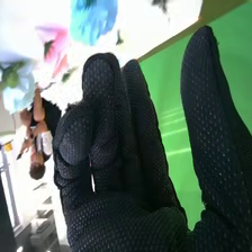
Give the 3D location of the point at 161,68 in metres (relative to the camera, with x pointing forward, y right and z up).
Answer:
(1.168, 0.315, 0.296)

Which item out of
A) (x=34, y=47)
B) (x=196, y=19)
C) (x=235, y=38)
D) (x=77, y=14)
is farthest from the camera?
(x=235, y=38)

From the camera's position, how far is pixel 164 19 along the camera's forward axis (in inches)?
8.62

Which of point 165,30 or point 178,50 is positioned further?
point 178,50

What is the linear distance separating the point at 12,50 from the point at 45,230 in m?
5.564

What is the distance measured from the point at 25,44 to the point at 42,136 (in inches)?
94.53

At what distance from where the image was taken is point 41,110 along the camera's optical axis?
6.816 ft

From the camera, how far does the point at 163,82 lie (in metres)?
1.174

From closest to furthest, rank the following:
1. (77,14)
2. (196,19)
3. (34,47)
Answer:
(77,14), (34,47), (196,19)

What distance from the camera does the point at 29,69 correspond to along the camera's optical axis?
18.1cm

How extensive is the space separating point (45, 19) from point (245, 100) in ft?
4.335

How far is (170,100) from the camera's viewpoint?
3.841ft

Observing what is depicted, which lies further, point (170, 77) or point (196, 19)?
point (170, 77)

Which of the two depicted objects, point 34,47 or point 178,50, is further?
point 178,50

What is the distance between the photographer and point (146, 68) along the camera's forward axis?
1214 mm

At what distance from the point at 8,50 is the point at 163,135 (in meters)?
1.186

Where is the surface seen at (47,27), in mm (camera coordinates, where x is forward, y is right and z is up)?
(144, -91, 63)

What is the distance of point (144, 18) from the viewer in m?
0.196

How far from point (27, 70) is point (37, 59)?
1.7 centimetres

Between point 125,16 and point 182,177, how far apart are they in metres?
1.211

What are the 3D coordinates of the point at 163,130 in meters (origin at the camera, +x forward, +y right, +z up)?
(1.220, 0.350, -0.026)

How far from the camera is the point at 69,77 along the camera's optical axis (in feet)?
0.826

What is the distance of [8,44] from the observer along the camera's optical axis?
14.7cm
